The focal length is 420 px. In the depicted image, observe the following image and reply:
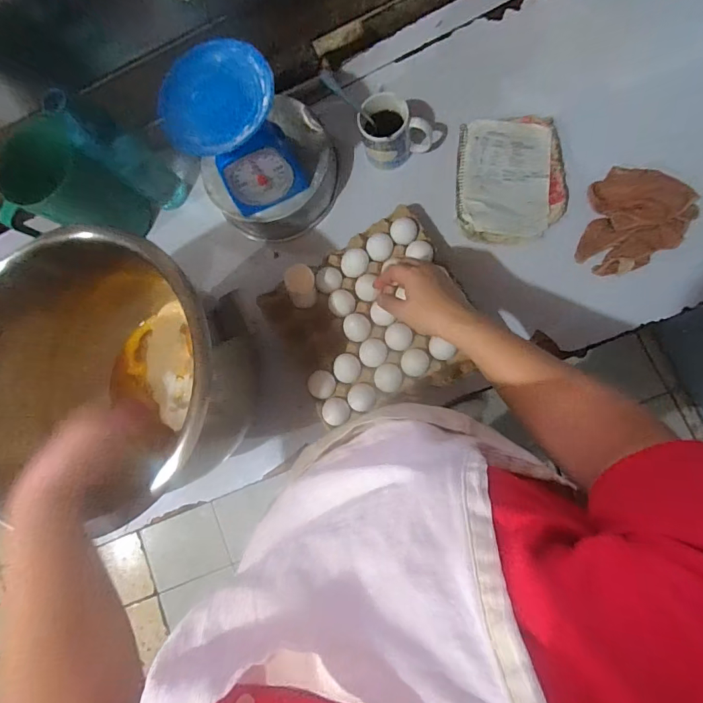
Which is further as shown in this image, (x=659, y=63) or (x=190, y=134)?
(x=659, y=63)

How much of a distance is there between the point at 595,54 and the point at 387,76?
1.201ft

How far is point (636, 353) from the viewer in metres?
1.344

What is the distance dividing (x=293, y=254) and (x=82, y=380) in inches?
16.74

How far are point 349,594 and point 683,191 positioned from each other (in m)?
0.763

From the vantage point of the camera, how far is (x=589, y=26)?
2.406ft

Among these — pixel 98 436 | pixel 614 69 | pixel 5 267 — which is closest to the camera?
pixel 98 436

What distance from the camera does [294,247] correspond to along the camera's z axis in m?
0.776

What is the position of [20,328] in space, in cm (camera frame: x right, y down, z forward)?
(-47.5, -3.4, 60.1)

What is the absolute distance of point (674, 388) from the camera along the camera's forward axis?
1.340 meters

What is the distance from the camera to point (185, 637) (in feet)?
0.797

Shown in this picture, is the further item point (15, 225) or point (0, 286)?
point (15, 225)

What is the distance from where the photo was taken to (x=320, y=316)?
70.5cm

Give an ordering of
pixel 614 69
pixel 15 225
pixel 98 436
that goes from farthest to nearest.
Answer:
pixel 614 69 > pixel 15 225 > pixel 98 436

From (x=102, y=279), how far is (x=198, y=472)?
15.49 inches

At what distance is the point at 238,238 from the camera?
83.3cm

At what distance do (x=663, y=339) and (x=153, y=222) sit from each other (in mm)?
1524

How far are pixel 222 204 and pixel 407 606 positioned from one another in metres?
0.714

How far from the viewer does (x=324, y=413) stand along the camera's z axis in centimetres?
65.1

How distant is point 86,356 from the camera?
720 millimetres

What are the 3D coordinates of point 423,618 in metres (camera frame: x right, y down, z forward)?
(0.033, 0.123, 0.193)

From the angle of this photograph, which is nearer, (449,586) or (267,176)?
(449,586)

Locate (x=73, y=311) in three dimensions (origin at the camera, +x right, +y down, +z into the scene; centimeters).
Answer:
(-45.4, -6.5, 68.3)
